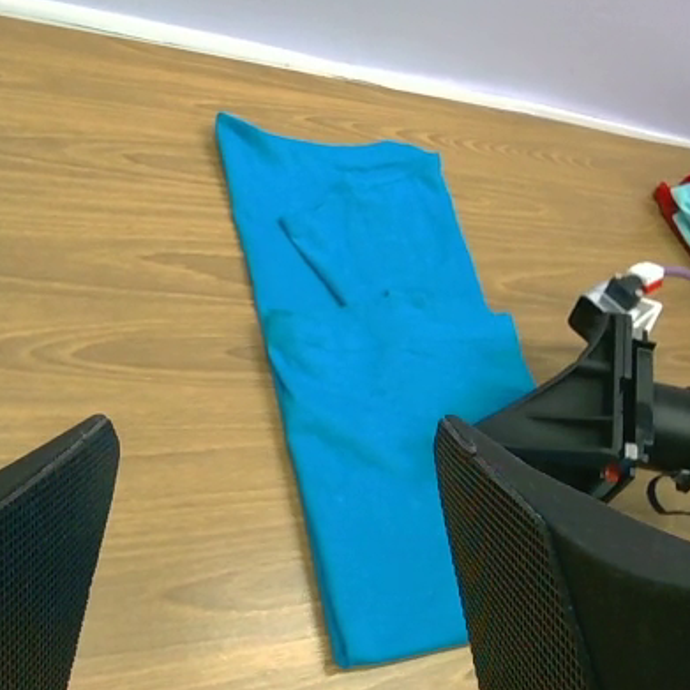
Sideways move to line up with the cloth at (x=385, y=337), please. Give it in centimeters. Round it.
right 7 cm

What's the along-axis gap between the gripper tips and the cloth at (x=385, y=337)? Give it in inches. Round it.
9 in

